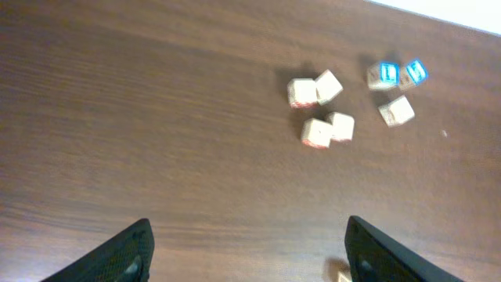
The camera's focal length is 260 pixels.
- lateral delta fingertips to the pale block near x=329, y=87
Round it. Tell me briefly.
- Maybe 11 centimeters right.
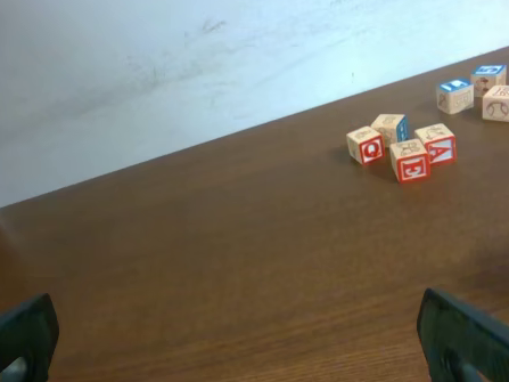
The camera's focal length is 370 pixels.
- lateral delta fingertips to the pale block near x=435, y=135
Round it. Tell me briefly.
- Maybe 20 centimeters right.
